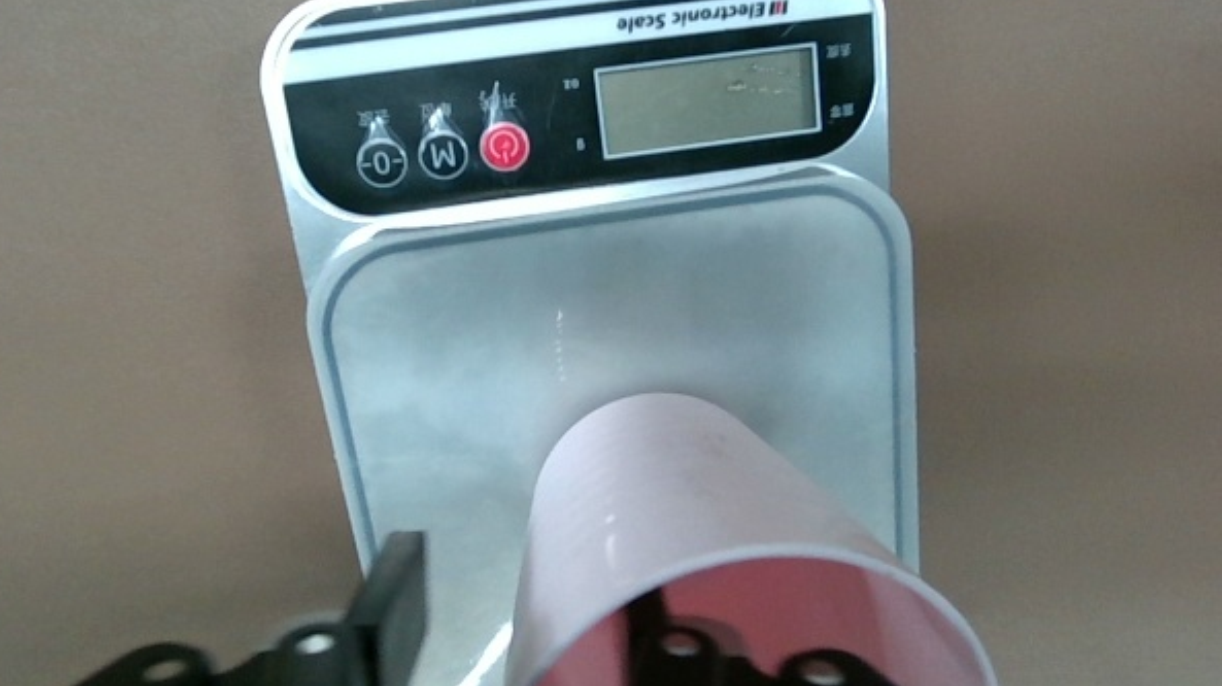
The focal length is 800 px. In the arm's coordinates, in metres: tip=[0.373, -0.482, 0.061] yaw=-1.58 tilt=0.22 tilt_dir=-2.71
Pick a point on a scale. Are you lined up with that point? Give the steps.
Scale: pixel (588, 186)
Where the gripper would land: (518, 580)
Offset right in the picture ≈ 0.022 m
Offset up in the picture ≈ 0.071 m
Picture right, in the arm's axes = (cos(yaw), sin(yaw)) = (cos(-1.58), sin(-1.58)) = (-0.009, -1.000)
Picture up, in the arm's axes = (-sin(yaw), cos(yaw)) = (1.000, -0.009)
Move = offset right × picture right + offset up × picture up = 0.022 × (-0.009, -1.000) + 0.071 × (1.000, -0.009) = (0.071, -0.023) m
Target = tip + move = (0.373, -0.482) + (0.071, -0.023) = (0.444, -0.505) m
Length of the move = √(0.071² + (-0.023)²) = 0.075 m
Lined up (within 0.02 m)? 0.075 ≥ 0.02, so no
